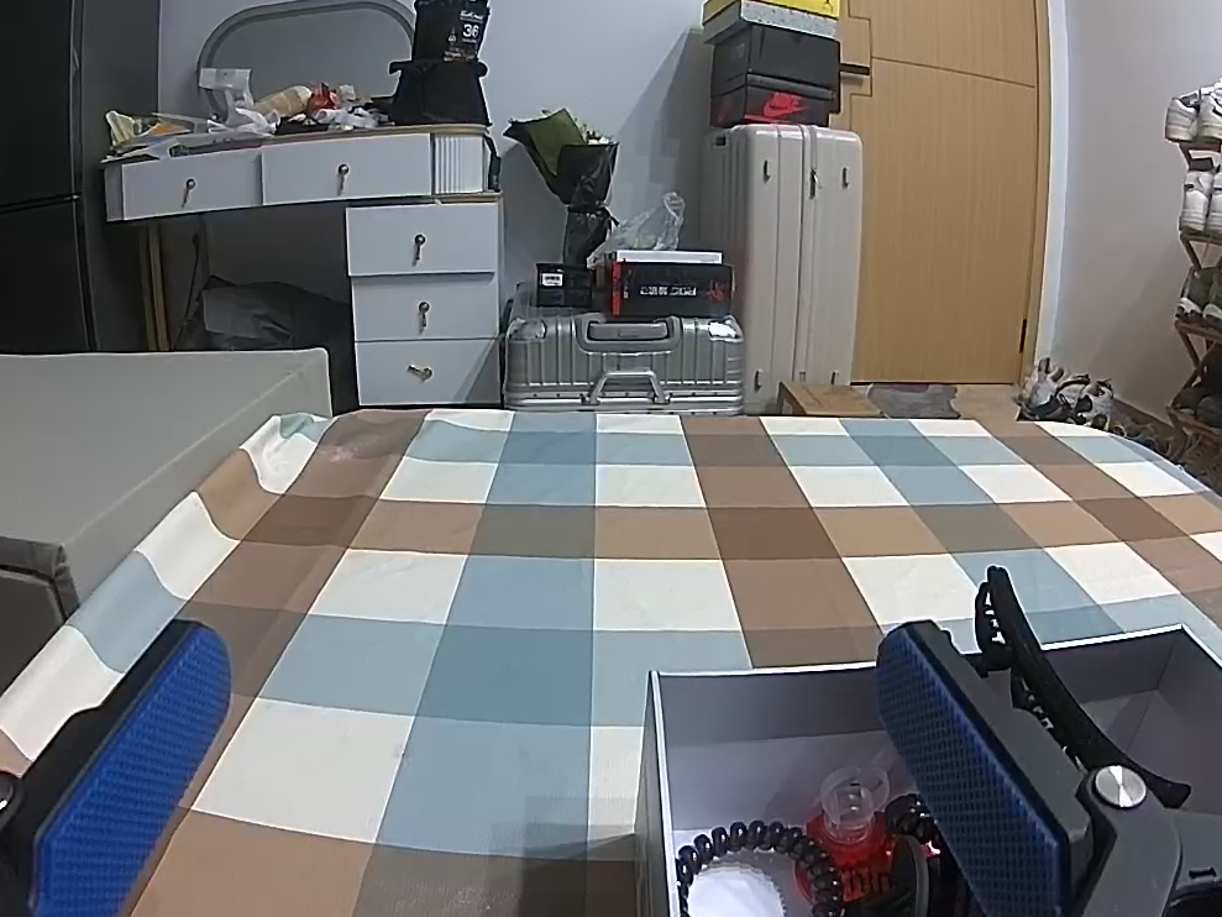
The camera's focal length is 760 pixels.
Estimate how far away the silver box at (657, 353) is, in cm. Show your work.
Actual span: about 46.9 cm
Endpoints: (503, 349), (742, 356)
Apparent span = sqrt((742 - 503)^2 + (356 - 349)^2) = 239 px
Depth = focal length * actual span / apparent span = 760 * 46.9 / 239 = 149.1 cm
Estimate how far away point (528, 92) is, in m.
1.956
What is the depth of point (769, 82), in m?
1.606
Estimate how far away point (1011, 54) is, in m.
1.908
